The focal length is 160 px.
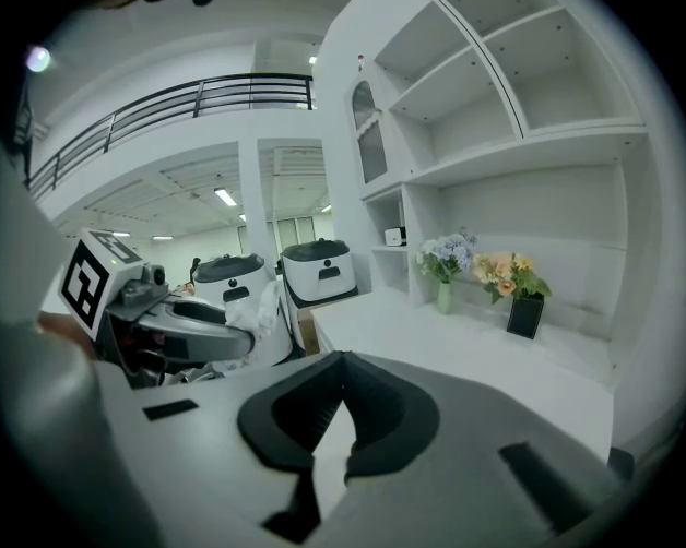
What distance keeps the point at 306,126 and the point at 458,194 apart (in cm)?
205.6

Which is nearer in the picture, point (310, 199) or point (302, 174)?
point (302, 174)

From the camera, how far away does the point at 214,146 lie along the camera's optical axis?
1278 millimetres

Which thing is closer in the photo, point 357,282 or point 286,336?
point 286,336

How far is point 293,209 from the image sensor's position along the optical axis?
3.934 meters

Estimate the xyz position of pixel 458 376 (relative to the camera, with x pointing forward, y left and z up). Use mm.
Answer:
(302, -268, -240)

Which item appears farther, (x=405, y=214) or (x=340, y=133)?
(x=340, y=133)

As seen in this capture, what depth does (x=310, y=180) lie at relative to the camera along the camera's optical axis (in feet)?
11.262

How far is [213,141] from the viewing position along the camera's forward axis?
1.218m

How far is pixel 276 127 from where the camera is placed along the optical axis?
57.51 inches

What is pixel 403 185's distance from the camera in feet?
1.792

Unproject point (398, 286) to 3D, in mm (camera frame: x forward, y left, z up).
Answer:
(940, -326, -75)

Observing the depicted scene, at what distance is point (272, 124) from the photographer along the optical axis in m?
1.434

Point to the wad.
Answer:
(255, 308)

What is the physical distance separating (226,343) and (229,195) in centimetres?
368.5

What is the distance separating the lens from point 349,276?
1.280 metres

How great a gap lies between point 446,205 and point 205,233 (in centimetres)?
590.0

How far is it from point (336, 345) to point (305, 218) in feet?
13.624
